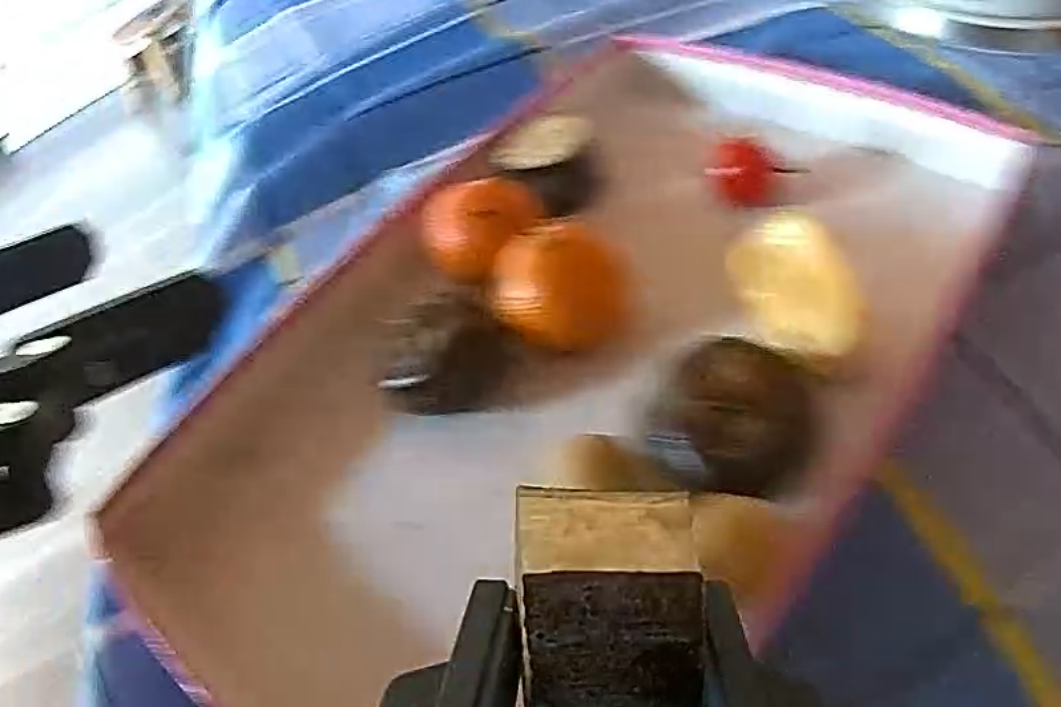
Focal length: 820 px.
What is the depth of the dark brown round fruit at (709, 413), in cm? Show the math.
Actual size: about 4.4 cm
Edge pixels: (651, 408), (816, 423)
Apparent size = sqrt((816 - 651)^2 + (423 - 408)^2) = 166 px
Depth = focal length * actual size / apparent size = 820 * 4.4 / 166 = 21.7 cm
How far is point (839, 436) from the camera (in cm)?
22.8
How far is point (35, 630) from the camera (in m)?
0.952
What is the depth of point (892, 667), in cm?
18.7
